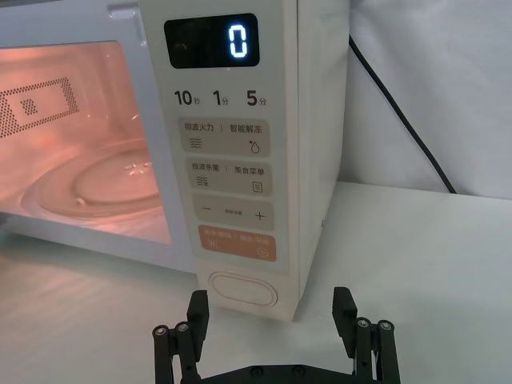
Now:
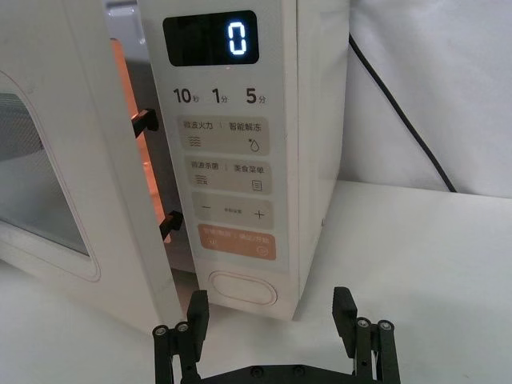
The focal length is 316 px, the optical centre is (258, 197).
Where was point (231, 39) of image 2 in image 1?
[232, 42]
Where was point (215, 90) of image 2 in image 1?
[216, 92]
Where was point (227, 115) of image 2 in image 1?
[228, 117]
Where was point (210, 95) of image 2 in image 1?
[210, 97]
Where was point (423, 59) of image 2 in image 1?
[423, 61]
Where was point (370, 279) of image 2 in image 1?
[369, 280]
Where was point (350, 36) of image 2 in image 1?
[350, 37]
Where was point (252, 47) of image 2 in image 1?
[253, 50]
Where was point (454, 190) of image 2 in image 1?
[454, 191]
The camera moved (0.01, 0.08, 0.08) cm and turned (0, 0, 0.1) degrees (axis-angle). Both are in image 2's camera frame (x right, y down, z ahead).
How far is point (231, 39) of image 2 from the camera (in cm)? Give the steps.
Match in image 1: (232, 42)
Lens distortion: small
Without the rotation = (232, 42) rotated by (0, 0, -0.1) degrees = (232, 42)
Shift in y = 42 - 39 = 3 px, too small to triangulate
Depth ~ 15.8 cm
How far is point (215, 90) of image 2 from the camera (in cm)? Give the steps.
Match in image 1: (216, 92)
Lens distortion: small
Without the rotation = (216, 92) rotated by (0, 0, -0.1) degrees = (216, 92)
Shift in y = 92 - 90 = 2 px, too small to triangulate
Depth ~ 17.5 cm
